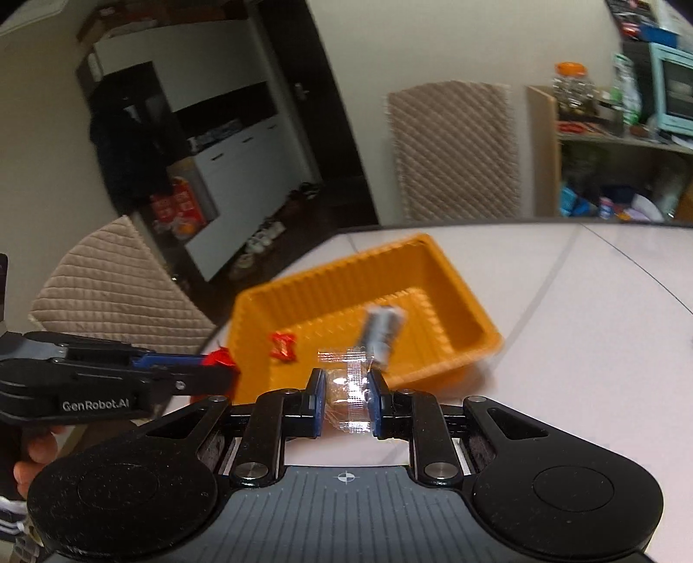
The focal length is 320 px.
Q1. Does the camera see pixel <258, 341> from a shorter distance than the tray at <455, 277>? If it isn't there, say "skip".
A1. no

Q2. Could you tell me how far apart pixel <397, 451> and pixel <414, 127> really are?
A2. 100.7 cm

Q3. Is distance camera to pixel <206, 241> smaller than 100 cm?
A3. no

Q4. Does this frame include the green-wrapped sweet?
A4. no

